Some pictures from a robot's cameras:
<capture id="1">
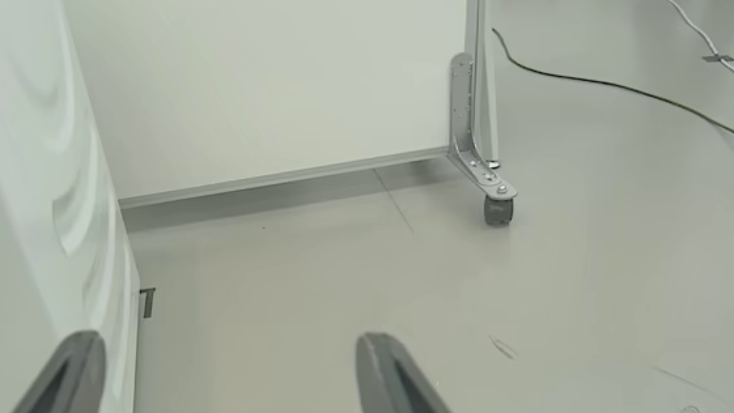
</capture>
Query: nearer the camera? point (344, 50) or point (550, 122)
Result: point (344, 50)
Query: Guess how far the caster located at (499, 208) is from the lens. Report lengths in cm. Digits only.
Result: 114.3
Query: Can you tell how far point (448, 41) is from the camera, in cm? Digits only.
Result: 117.4
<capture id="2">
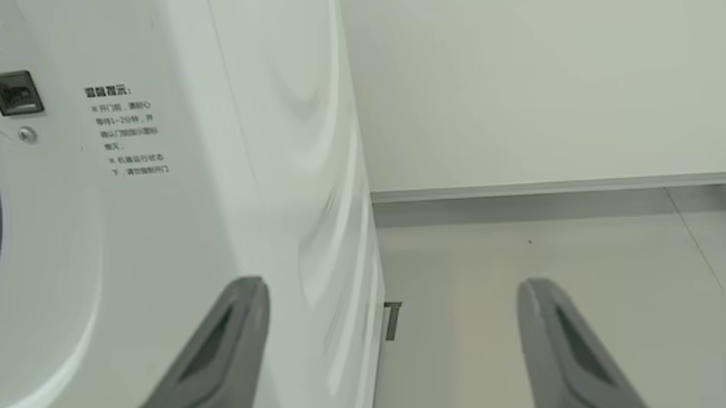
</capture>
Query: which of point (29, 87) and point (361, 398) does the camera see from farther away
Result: point (361, 398)
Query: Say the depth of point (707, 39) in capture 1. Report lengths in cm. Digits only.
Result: 199.6
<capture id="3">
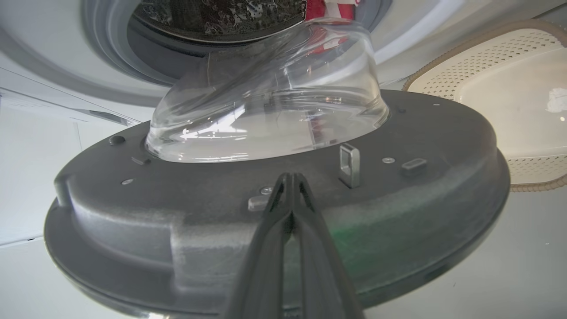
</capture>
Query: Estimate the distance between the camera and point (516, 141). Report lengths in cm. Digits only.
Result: 38.5
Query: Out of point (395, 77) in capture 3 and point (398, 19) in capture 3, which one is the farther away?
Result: point (395, 77) in capture 3
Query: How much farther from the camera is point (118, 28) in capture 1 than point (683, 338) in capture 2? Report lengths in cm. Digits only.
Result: 20.0
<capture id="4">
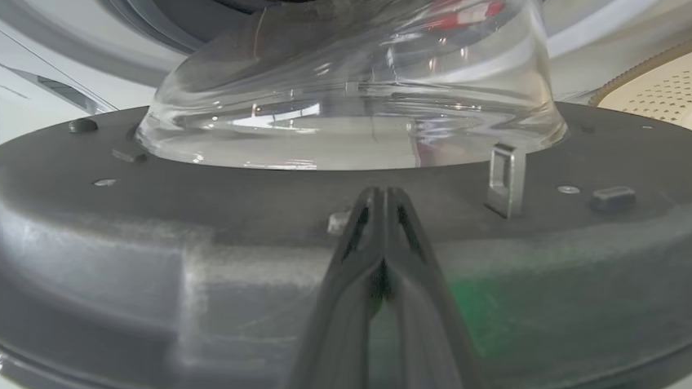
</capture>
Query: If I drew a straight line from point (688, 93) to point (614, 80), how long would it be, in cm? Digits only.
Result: 7.4
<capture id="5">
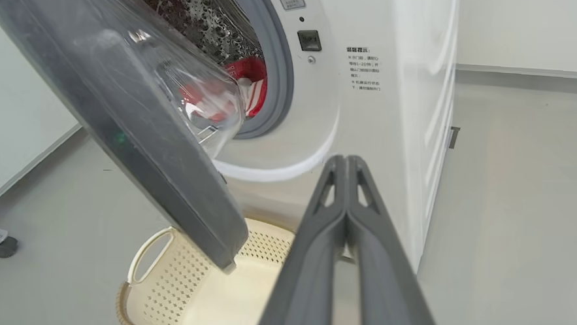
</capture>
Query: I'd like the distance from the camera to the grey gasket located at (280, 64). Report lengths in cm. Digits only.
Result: 37.3
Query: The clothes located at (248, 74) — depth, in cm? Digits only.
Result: 57.7
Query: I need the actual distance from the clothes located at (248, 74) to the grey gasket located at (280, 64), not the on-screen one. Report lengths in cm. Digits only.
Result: 21.6
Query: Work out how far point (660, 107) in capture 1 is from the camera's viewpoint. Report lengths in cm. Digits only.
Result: 160.5
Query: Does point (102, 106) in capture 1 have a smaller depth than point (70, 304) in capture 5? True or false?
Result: False.
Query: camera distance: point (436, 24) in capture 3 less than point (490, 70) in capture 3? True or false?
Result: True.
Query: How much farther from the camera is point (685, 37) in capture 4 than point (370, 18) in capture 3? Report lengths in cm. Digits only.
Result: 7.4
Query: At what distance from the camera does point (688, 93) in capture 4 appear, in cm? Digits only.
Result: 40.5
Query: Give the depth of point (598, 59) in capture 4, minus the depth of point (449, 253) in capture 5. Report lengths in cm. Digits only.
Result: -21.3
